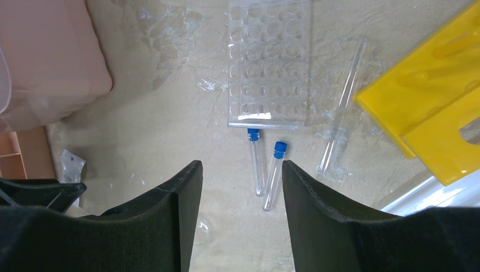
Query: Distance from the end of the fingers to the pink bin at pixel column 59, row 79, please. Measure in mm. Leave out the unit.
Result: 257
